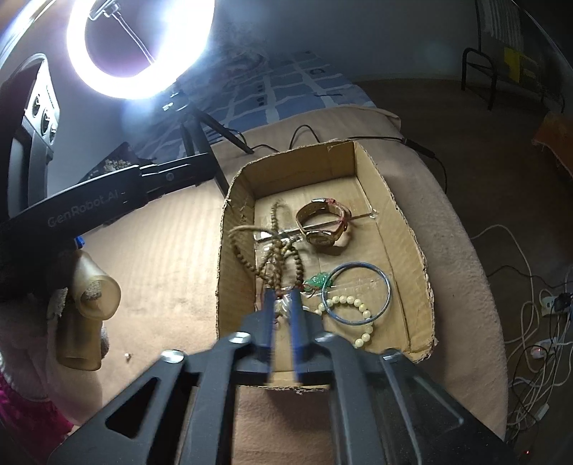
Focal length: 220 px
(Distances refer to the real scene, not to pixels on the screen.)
[request] Distance from point (317, 214) to point (364, 146)?
[reply] ~7 inches
[request] Estimate how far from the lens point (462, 231) is.
[reply] ~9 inches
[request] What's the distance to point (317, 214) from the camera position?
[reply] ~11 inches
[request] Estimate the camera's range to point (230, 126).
[reply] ~22 inches
[request] Need depth of point (410, 339) from the camera.
[reply] ~7 inches
[request] If I'm looking through this camera, how far away is point (169, 255)?
[reply] ~13 inches
[request] How far apart are point (169, 255) and point (223, 129) in real space, point to point?
[reply] ~9 inches
[request] Under 10 inches from the camera, point (364, 146)?
[reply] no
